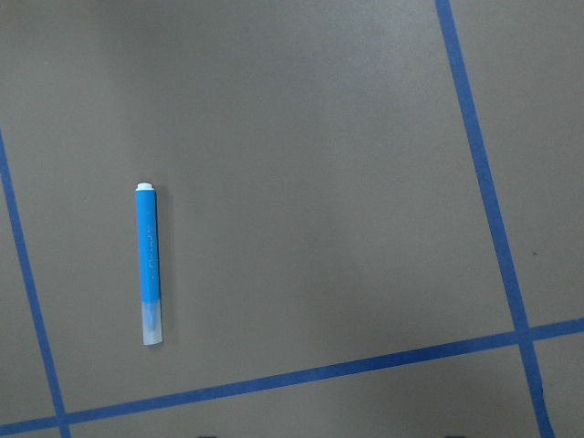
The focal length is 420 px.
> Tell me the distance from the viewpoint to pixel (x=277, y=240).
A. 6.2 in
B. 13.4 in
B.
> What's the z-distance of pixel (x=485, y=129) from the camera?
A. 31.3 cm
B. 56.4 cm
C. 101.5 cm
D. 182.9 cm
A.
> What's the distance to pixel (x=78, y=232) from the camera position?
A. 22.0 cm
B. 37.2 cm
B.
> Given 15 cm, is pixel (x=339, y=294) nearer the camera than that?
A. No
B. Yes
A.
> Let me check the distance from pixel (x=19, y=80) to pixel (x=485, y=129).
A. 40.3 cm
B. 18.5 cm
A.
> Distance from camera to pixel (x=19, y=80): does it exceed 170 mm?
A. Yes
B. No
A.
